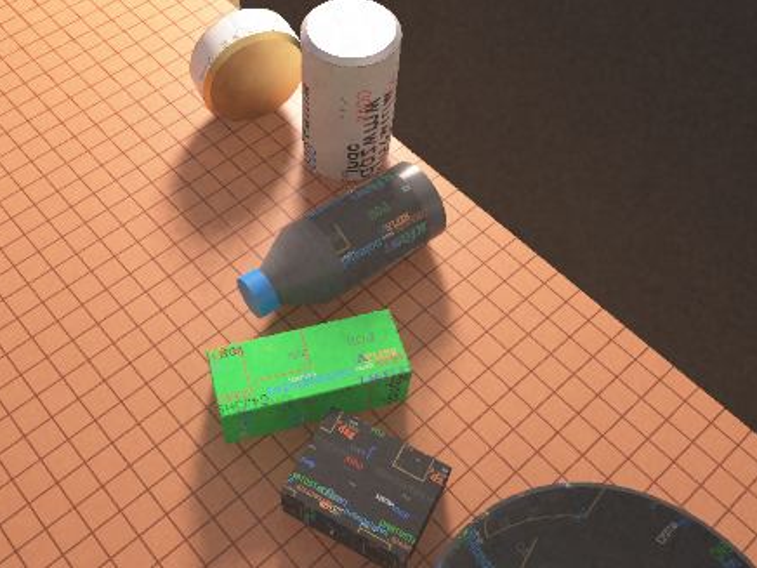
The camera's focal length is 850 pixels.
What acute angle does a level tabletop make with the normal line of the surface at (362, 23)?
About 90°.

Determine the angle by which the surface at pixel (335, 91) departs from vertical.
About 0°.

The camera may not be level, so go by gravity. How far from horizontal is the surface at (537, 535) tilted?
About 58°.

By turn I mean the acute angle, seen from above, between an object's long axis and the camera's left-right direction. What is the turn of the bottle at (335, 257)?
About 38°.

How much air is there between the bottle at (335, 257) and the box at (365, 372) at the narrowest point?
About 0.9 in.

